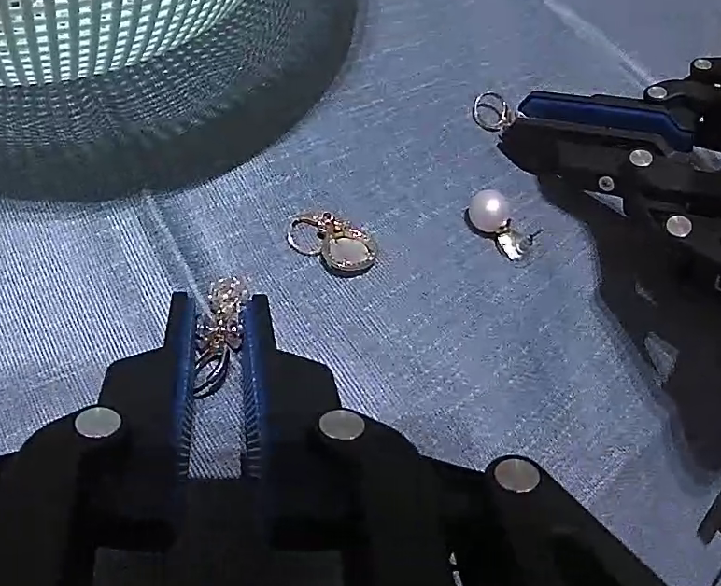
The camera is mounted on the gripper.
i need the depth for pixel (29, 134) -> 12.3 centimeters
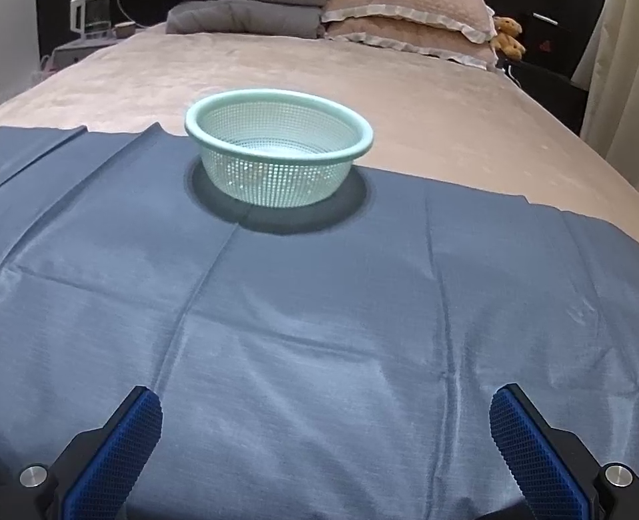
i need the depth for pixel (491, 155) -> 64.5 centimeters
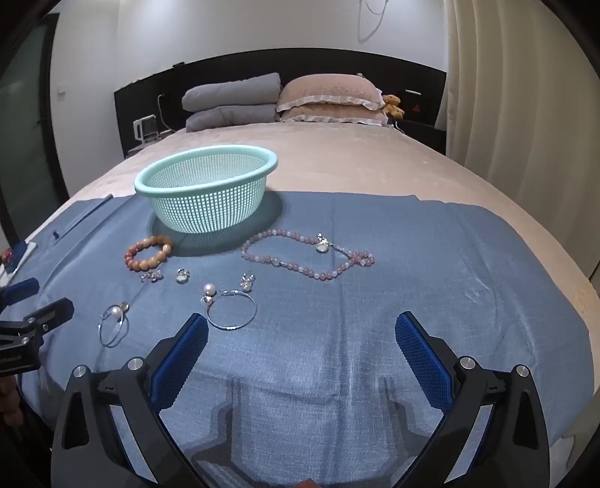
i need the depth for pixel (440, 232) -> 27.7 centimeters
